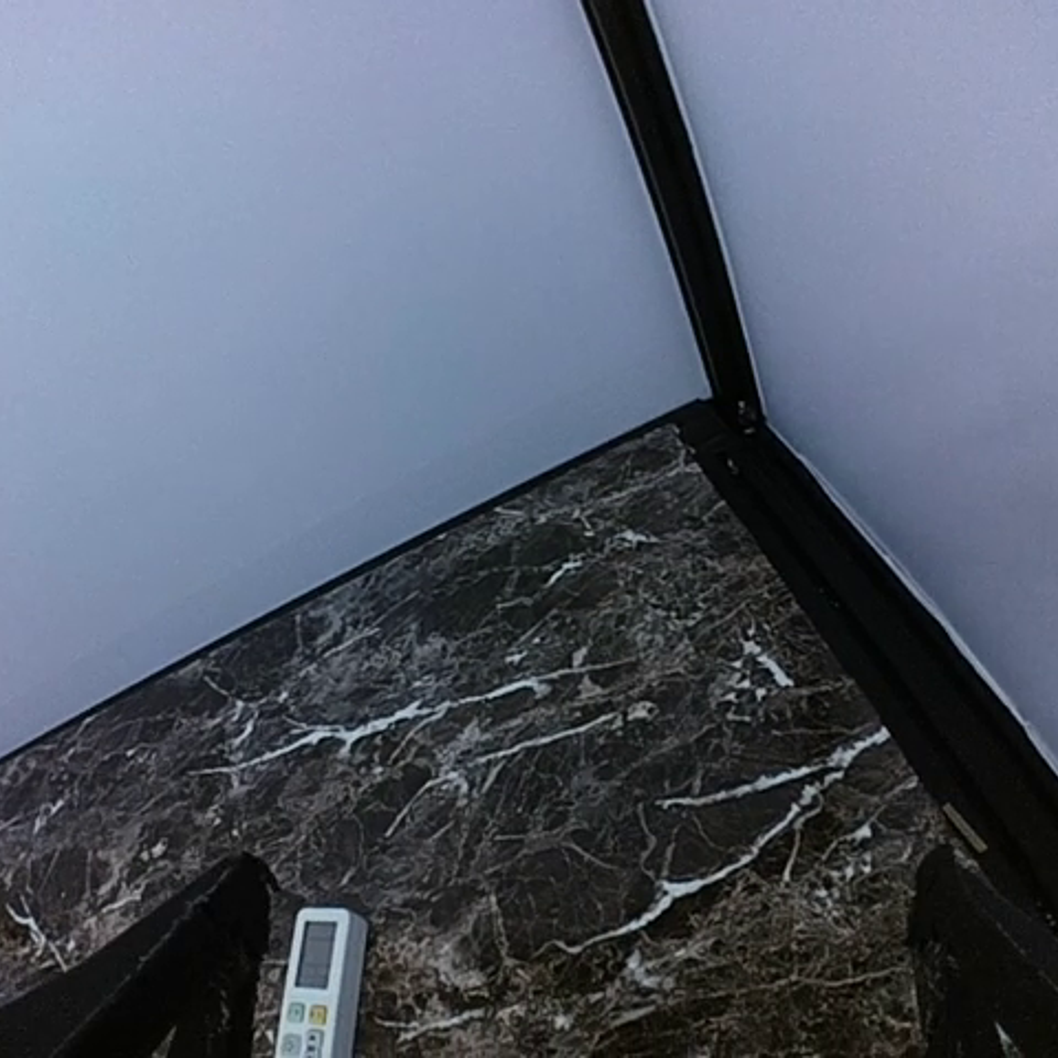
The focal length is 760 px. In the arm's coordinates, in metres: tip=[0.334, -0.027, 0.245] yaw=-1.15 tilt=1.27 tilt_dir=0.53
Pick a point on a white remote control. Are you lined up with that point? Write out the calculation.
White remote control: pixel (322, 975)
Spot straight below the gripper: below the image
Error right in the image ≈ -0.218 m
Error up in the image ≈ 0.043 m
Image right, in the arm's axes = (cos(yaw), sin(yaw)) = (cos(-1.15), sin(-1.15)) = (0.408, -0.913)
Image up, in the arm's axes = (-sin(yaw), cos(yaw)) = (0.913, 0.408)
Move = error right * image right + error up * image up = -0.218 * (0.408, -0.913) + 0.043 * (0.913, 0.408) = (-0.050, 0.217) m
New position = tip + move = (0.334, -0.027) + (-0.050, 0.217) = (0.284, 0.190) m
Length of the move = sqrt((-0.050)^2 + 0.217^2) = 0.223 m
Lined up (within 0.02 m)? 0.223 >= 0.02, so no
